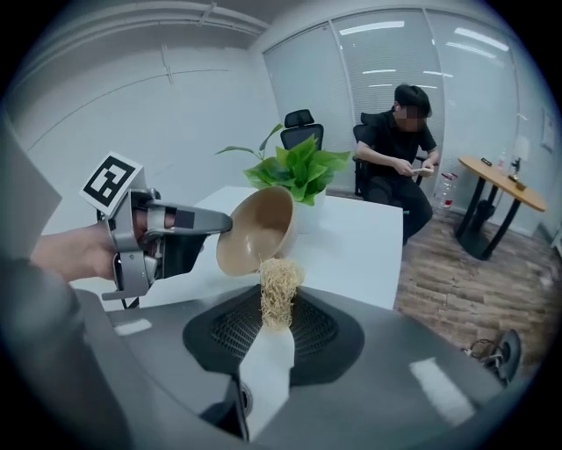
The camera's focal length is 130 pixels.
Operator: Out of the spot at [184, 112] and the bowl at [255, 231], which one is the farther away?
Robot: It would be the spot at [184, 112].
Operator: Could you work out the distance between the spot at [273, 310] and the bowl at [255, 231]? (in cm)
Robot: Around 12.0 cm.
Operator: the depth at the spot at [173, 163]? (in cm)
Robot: The depth is 113.1 cm.
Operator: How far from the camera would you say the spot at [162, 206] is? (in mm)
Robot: Around 117 mm.
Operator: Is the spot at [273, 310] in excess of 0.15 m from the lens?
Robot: nope
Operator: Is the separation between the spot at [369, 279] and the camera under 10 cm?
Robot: nope
